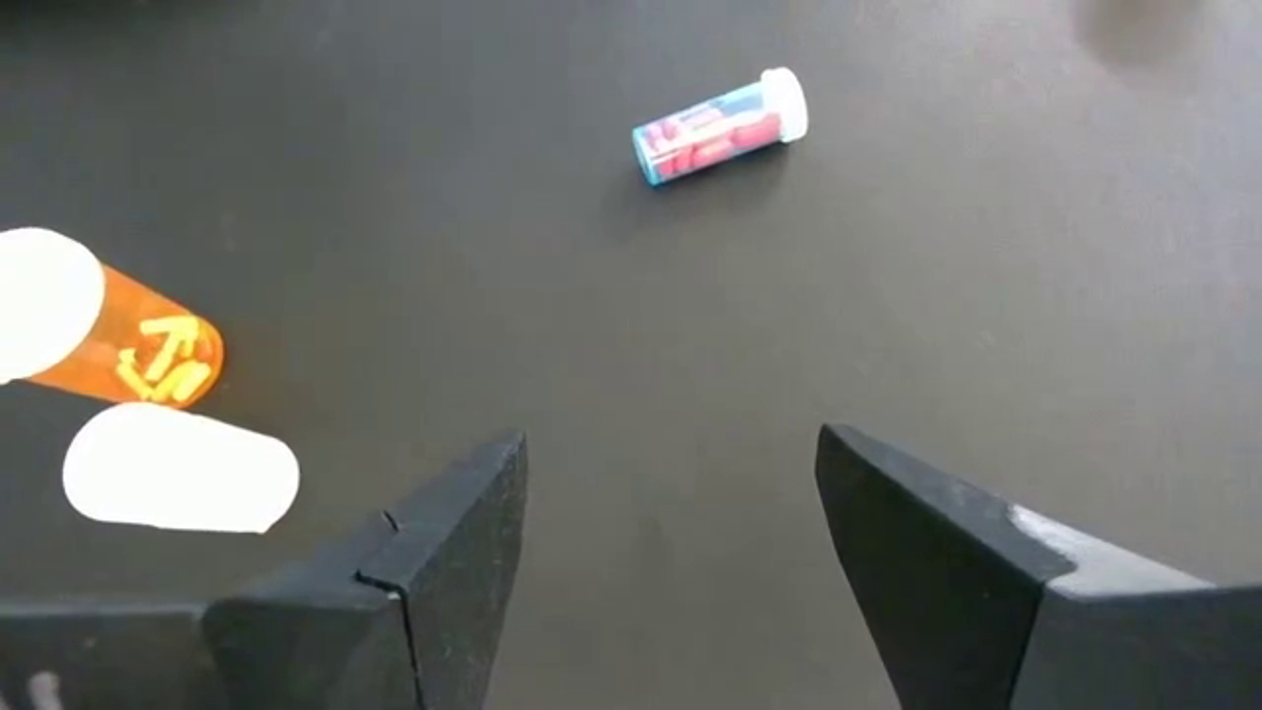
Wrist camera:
After applying np.flipud to the image, which would appear lower, the pink bottle at (720, 123) or the orange bottle at (109, 334)?
Answer:
the pink bottle
Is it untrue that the pink bottle at (720, 123) is not right of the orange bottle at (109, 334)?
Answer:
yes
Splitting the image with a vertical line between the pink bottle at (720, 123) and the orange bottle at (109, 334), is the orange bottle at (109, 334) in the right or left part?
Answer:
left
